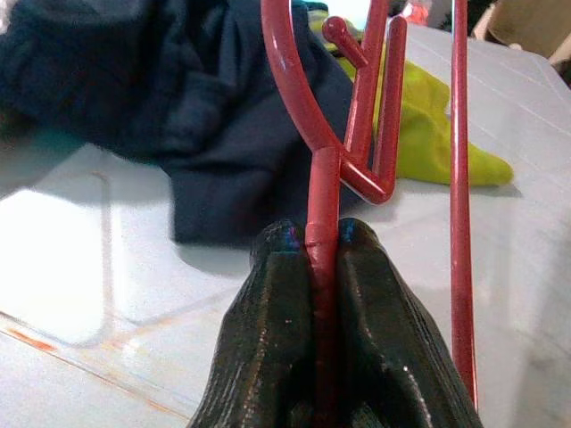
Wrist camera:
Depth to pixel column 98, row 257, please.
Approximately 15.9 cm
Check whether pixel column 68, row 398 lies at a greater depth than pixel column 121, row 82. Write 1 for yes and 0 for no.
0
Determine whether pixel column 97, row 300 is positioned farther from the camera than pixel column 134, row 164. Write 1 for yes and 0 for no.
0
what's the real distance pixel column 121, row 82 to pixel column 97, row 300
Approximately 10.5 cm
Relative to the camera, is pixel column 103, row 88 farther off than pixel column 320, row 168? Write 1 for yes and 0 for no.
1
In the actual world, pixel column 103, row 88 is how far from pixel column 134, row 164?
Approximately 4.2 cm
